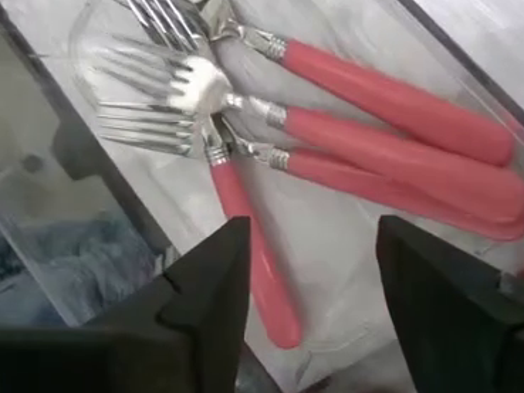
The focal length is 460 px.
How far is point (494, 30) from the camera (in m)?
0.17
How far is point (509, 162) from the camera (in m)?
0.18
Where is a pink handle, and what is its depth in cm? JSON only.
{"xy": [455, 129], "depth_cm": 18.0}
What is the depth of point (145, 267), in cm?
25.9
